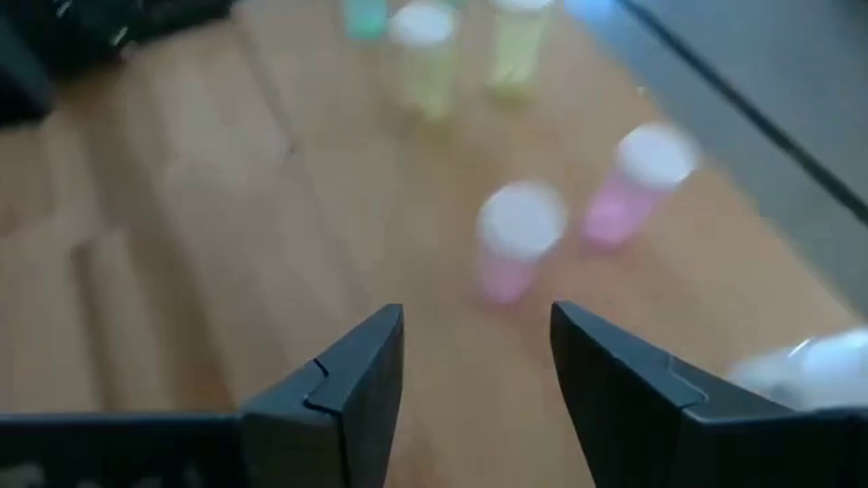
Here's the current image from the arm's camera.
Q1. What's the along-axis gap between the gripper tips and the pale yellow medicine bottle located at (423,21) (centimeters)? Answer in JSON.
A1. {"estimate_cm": 12.0}

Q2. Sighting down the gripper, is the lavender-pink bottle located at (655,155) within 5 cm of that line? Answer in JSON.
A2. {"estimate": false}

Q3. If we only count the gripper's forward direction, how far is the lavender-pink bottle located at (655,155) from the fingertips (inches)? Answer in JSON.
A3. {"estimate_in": 2.7}

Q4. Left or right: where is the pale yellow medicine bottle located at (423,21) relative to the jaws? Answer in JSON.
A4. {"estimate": "left"}

